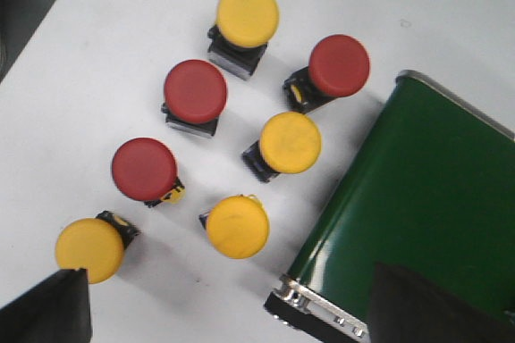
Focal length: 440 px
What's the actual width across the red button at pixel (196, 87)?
36 mm

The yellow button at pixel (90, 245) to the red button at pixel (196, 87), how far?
110 mm

